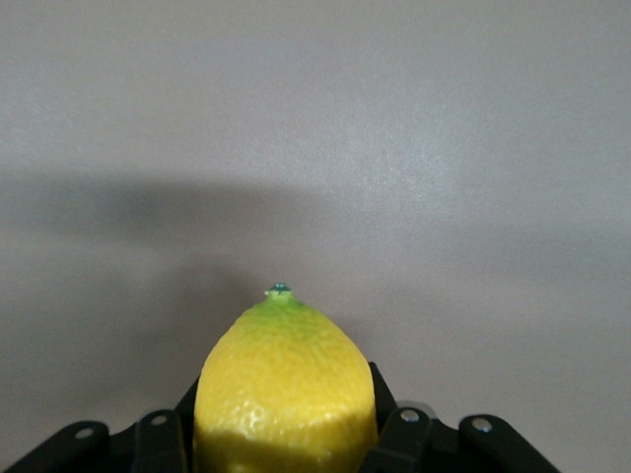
Q1. Judge whether the lemon at pixel x=284, y=389 lies more than 0.047 metres away from the camera. Format: JSON
A1. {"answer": true}

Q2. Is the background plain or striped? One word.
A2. Plain

Q3. How distant is the spot at pixel x=217, y=317 from the lemon at pixel x=284, y=389? Report lengths in meters. Format: JSON
A3. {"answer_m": 0.116}

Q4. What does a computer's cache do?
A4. It keeps frequently used data close at hand so it can be accessed faster.

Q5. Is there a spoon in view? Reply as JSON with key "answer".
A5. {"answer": "no"}

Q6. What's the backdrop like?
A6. A smooth grey surface with soft shadows

